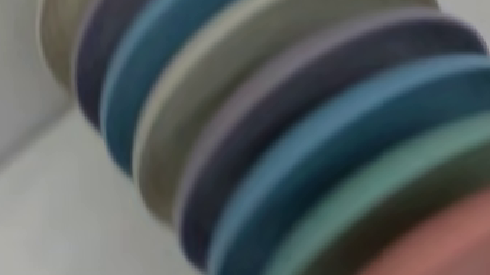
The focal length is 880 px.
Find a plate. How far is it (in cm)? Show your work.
Pixel: (414, 97)
Opposite edges: (209, 267), (489, 59)
Span in pixels = √((489 - 209)² + (267 - 59)²) = 349 px
Actual span ≈ 16.0 cm
Distance = focal length · actual span / span in pixels = 880 · 16.0 / 349 = 40.3 cm
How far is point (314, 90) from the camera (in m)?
0.40
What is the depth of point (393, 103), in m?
0.38
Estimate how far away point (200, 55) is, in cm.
42.7
